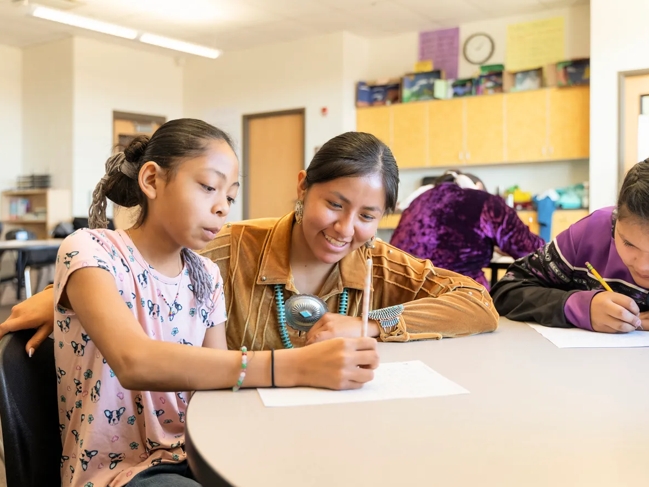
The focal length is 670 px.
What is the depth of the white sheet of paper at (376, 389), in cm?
94.0
